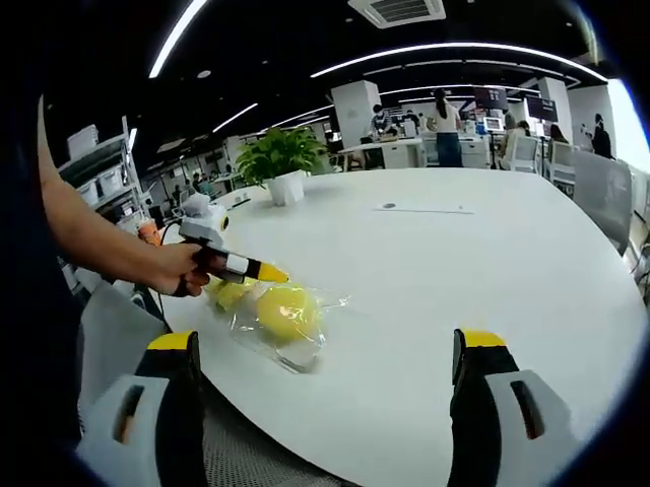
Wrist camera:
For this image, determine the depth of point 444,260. ~13.0 inches
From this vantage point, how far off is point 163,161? ~192.6 inches
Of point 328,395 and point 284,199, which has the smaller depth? point 328,395
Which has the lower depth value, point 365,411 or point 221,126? point 365,411
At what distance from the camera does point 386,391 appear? ~6.7 inches
